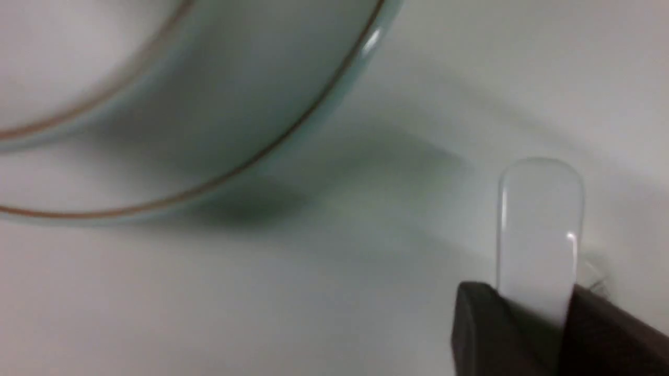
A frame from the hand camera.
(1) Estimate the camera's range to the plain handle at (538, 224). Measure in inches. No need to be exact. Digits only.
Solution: 4
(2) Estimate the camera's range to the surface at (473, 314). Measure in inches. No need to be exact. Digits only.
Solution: 4
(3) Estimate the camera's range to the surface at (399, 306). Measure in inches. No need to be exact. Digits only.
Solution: 6
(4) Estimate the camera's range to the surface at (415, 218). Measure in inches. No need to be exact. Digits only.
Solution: 6
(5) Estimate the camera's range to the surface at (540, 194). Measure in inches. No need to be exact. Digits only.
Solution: 4
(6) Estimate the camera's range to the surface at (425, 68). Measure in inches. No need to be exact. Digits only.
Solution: 5
